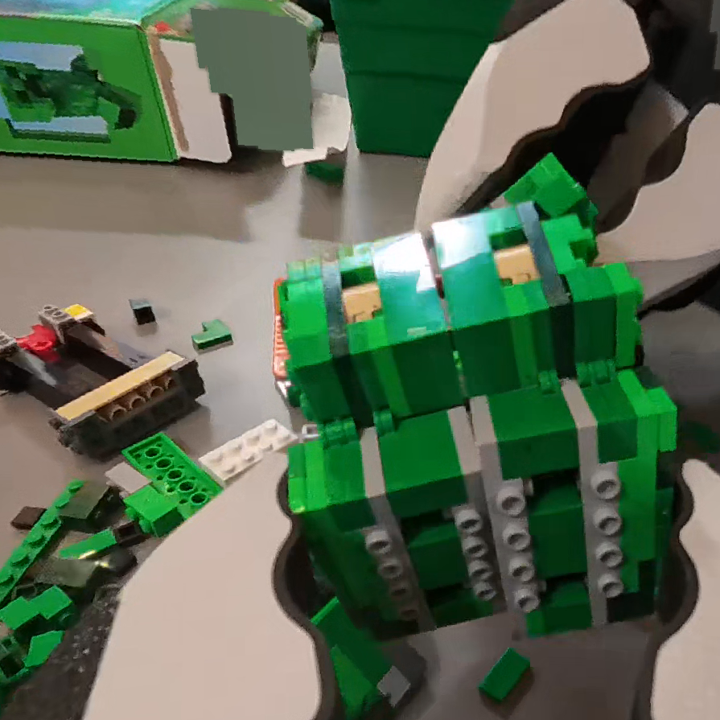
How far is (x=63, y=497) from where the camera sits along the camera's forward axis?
9.43 inches

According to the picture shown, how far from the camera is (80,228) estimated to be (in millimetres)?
426

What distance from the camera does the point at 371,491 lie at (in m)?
0.105

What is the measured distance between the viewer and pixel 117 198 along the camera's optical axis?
0.459 m

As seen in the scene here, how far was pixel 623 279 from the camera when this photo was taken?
0.105 meters

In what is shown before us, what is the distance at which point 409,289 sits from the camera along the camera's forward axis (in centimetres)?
11.7

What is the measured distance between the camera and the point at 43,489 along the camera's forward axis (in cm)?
25.0

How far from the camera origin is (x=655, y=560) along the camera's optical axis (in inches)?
4.30

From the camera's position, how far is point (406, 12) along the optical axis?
1.481ft

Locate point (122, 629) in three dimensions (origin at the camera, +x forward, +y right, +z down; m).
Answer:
(0.085, -0.030, 0.036)
